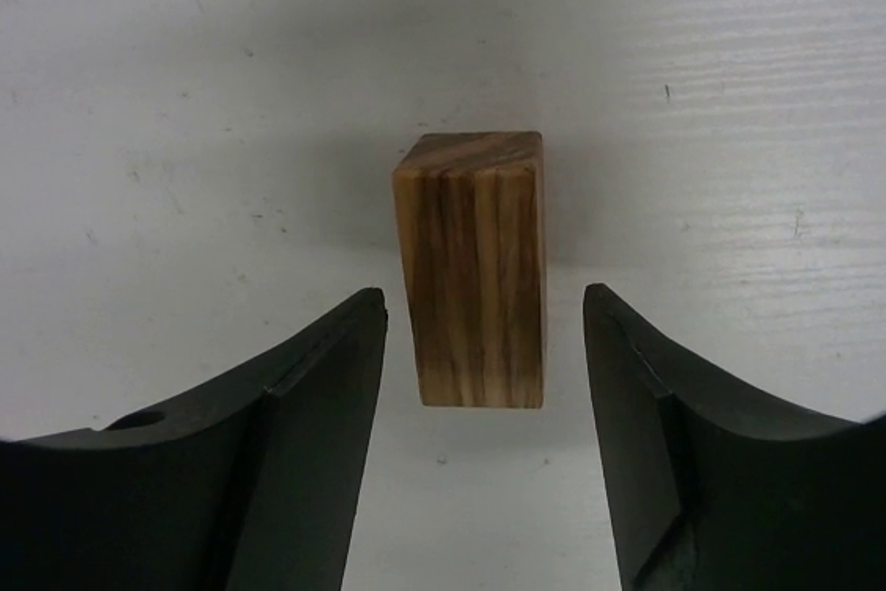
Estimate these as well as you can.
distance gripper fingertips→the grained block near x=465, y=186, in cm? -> approx 3.6 cm
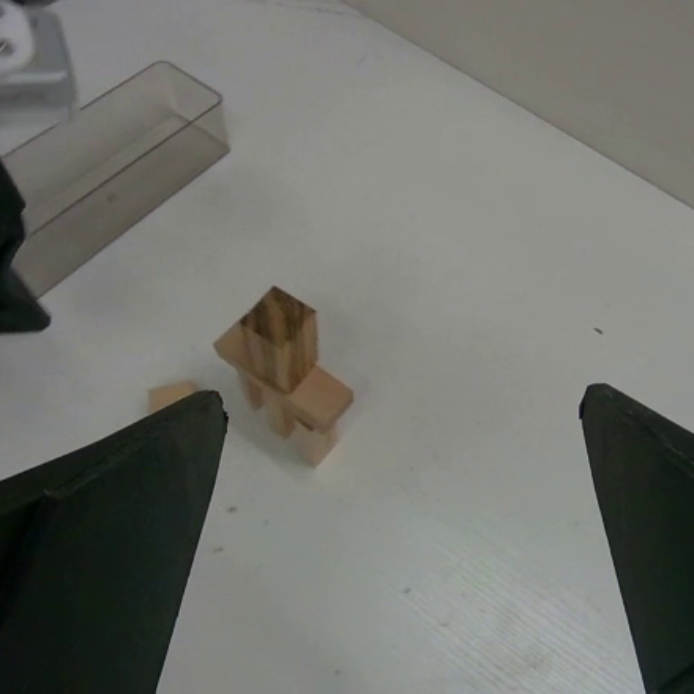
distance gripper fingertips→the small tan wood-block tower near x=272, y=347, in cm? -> approx 19.7 cm
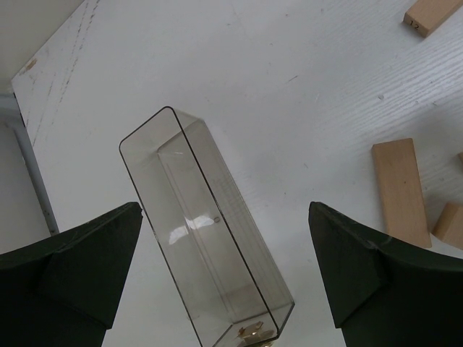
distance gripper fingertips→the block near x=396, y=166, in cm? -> approx 16.4 cm
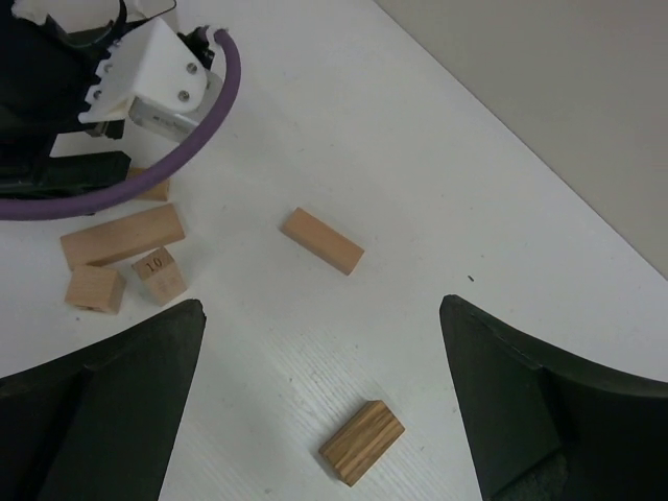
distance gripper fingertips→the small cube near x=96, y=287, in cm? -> approx 23.1 cm
